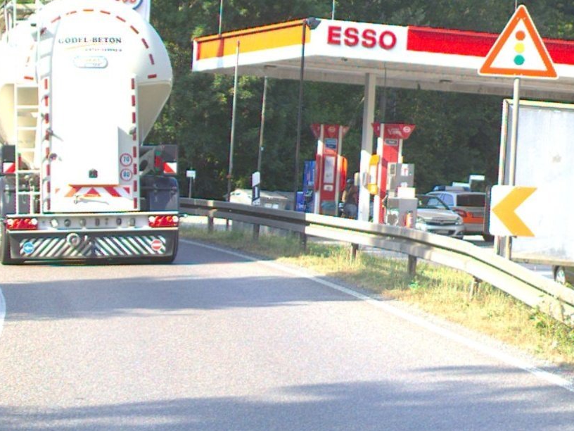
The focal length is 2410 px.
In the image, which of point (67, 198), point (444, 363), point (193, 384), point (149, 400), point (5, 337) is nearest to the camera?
point (149, 400)

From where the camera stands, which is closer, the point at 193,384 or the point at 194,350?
the point at 193,384

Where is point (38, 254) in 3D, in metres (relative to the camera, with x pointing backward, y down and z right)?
(-33.33, 0.53, -3.42)

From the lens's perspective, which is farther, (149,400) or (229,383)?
(229,383)

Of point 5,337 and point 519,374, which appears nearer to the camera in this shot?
point 519,374

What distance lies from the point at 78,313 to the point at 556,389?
8909 millimetres

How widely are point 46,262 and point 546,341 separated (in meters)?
15.2

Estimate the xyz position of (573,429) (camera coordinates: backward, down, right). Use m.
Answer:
(-13.77, 1.22, 1.64)

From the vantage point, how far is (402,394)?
15.9 meters

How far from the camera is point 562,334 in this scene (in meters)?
20.3

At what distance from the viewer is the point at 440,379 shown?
16806 mm

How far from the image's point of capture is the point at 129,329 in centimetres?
2194

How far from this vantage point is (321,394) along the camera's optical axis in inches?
628

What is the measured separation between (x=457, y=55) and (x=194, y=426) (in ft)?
159

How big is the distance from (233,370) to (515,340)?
3.31 meters

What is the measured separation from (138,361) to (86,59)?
1536cm

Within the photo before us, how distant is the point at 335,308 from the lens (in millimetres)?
24560

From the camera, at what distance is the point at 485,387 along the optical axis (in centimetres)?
1627

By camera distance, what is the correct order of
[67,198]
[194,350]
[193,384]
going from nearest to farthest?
[193,384], [194,350], [67,198]

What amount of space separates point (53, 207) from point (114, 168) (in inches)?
39.6

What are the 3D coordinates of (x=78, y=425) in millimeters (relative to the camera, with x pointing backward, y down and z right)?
(-14152, 1221, -1219)

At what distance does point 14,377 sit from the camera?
56.7ft

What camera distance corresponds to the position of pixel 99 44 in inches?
1323
